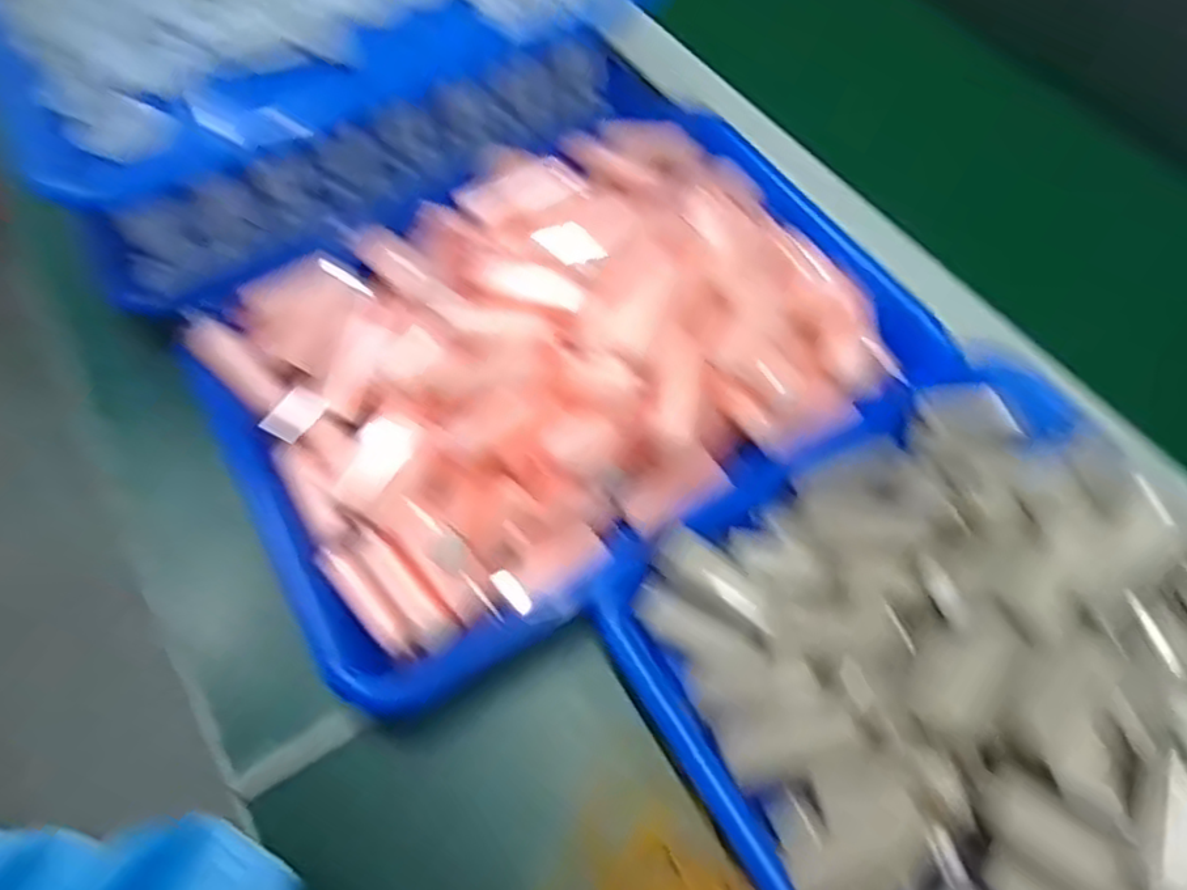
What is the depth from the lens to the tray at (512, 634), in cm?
41.9
